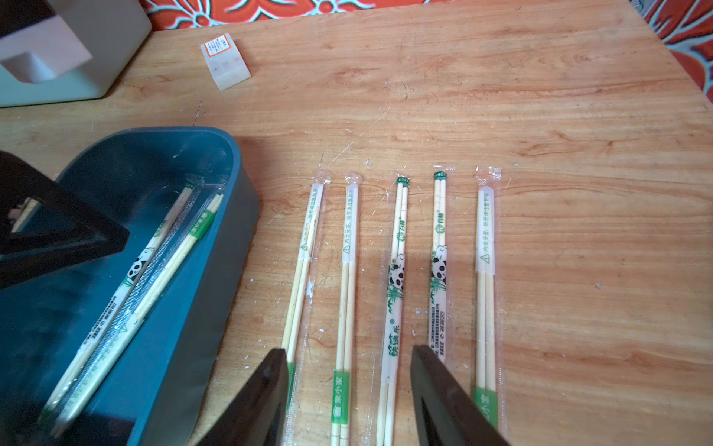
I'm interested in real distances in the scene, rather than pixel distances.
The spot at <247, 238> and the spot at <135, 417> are 138 millimeters apart.
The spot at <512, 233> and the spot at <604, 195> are 88 millimeters apart.
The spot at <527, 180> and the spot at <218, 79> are 389 millimeters apart.
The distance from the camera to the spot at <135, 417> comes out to 177 millimeters.
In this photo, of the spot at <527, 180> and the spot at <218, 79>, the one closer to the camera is the spot at <527, 180>.
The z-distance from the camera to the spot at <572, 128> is 247 millimeters.
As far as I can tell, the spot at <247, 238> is 221 millimeters from the camera.
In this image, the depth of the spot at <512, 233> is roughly 207 millimeters.
